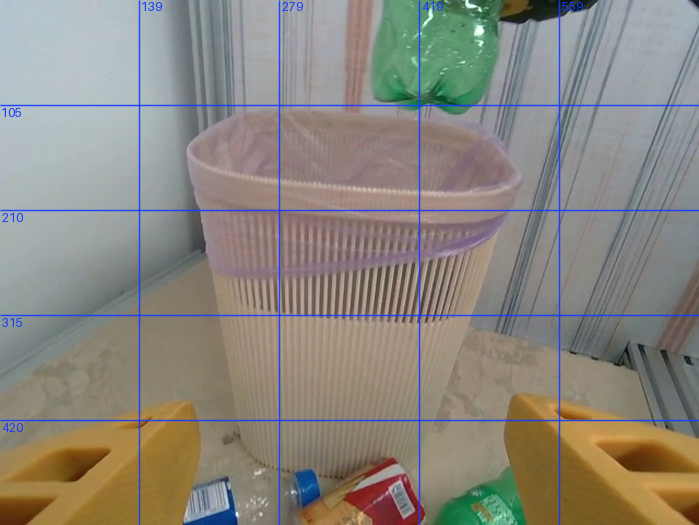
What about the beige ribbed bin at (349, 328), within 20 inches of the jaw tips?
yep
